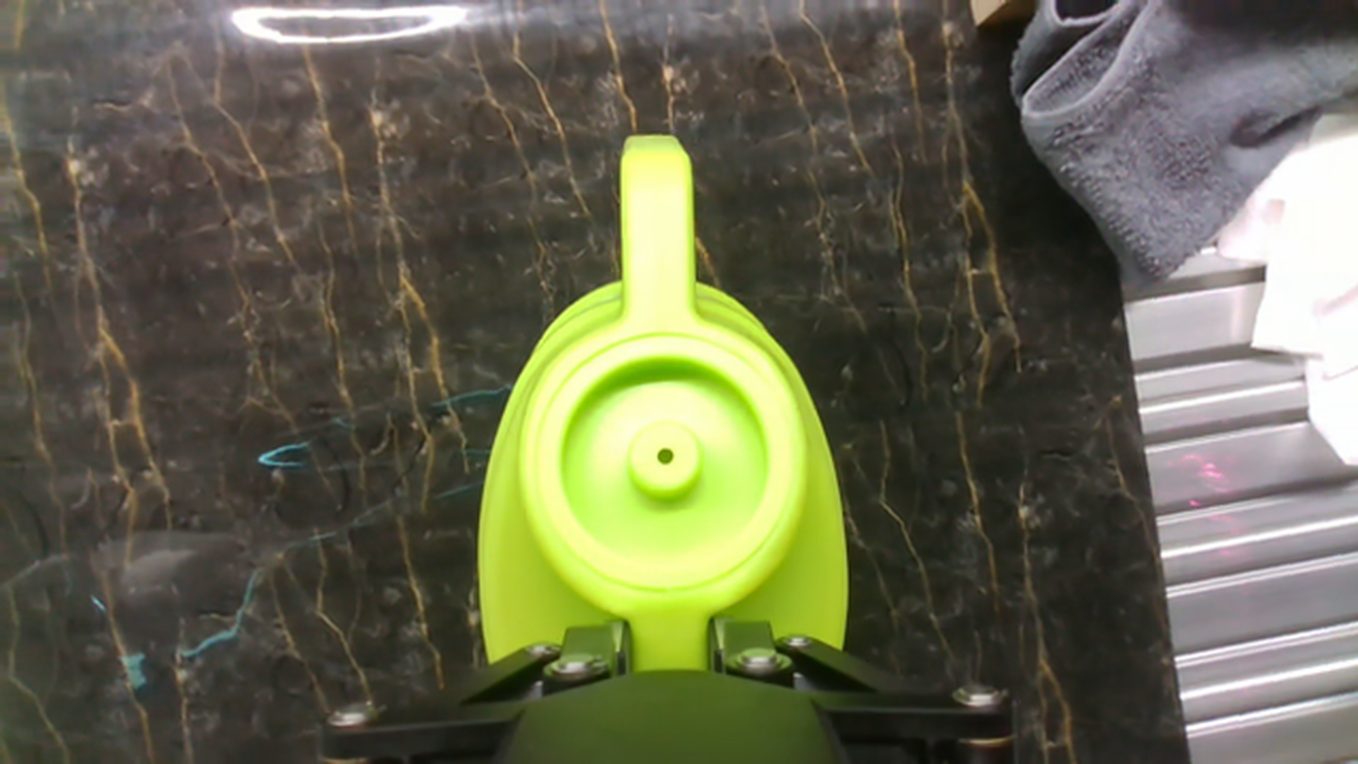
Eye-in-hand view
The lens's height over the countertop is 0.49 metres.
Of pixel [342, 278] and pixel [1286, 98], pixel [1286, 98] is higher.
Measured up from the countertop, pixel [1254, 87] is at 0.04 metres.
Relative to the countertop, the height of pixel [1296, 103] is 0.04 metres.
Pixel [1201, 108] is 0.04 metres above the countertop.
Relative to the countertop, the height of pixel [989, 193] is 0.00 metres.
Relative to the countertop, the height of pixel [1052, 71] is 0.06 metres.
